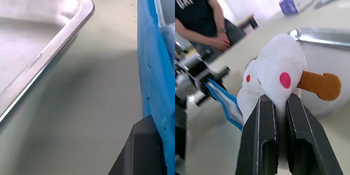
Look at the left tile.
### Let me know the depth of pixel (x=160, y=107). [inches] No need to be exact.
I'd estimate 3 in.

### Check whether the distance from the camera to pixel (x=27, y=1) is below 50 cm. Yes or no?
Yes

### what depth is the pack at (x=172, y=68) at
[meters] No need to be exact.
0.07 m.

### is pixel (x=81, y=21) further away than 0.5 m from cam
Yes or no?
No

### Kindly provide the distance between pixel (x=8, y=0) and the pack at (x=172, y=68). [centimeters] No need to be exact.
I get 26 cm.

